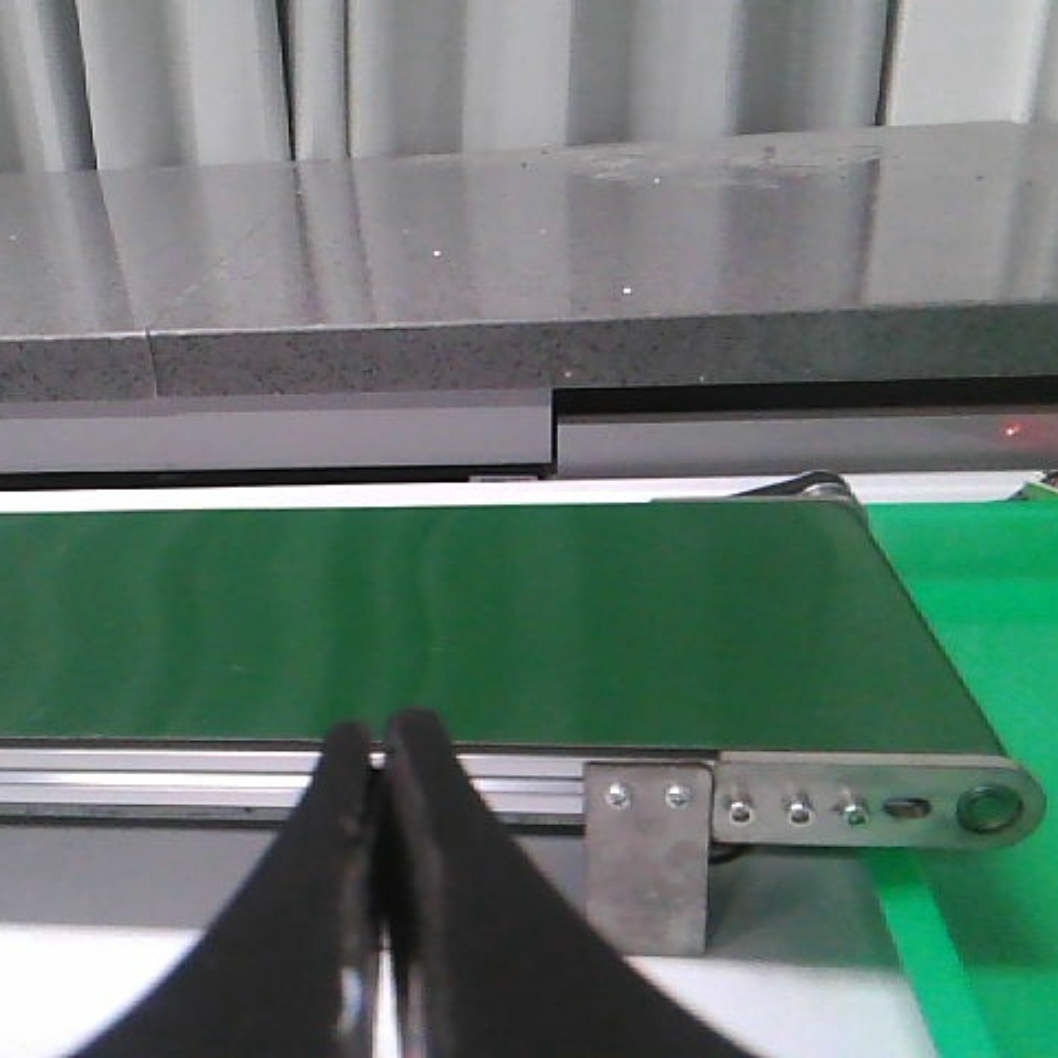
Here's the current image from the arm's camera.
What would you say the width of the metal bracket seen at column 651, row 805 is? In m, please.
It's about 0.032 m across.

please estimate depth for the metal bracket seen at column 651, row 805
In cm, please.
It's roughly 28.7 cm from the lens.

